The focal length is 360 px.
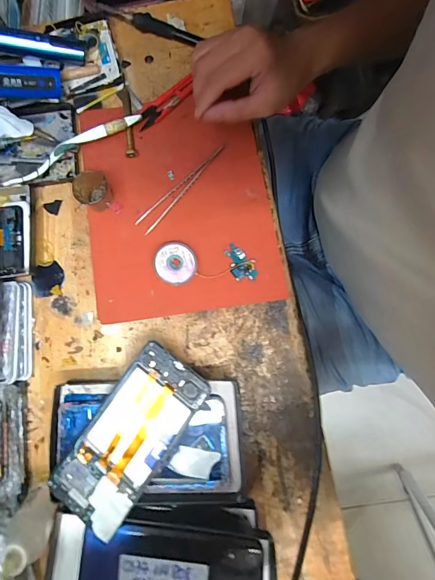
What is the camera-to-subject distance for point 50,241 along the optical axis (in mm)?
391

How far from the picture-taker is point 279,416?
400 mm

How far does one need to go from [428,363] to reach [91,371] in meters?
0.30

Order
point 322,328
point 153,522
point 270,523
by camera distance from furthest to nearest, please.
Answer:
point 322,328 → point 270,523 → point 153,522

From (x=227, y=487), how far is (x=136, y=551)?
0.09 metres

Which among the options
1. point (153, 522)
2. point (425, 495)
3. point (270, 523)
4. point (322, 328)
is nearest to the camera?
point (153, 522)

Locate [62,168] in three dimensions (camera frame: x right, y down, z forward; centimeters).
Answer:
(-18.5, -14.5, 39.1)

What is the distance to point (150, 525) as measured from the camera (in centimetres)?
35.7

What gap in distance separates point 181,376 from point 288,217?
0.34 metres

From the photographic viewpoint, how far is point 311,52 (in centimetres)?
33.5

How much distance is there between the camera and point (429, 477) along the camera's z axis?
1078mm

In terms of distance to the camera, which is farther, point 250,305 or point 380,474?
point 380,474

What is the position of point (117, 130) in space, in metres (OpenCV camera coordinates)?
(-0.115, -0.184, 0.379)

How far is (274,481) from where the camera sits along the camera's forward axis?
397 mm

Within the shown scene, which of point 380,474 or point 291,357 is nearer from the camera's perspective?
point 291,357

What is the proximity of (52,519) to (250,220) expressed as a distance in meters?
0.34

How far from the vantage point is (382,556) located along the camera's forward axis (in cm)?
103.2

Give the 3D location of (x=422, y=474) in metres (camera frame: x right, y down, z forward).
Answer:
(0.488, 0.430, 1.080)

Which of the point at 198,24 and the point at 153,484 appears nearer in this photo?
the point at 153,484

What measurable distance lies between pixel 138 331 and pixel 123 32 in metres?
0.37

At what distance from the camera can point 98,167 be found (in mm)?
392

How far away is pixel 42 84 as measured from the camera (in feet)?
1.16

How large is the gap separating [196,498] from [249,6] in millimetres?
630
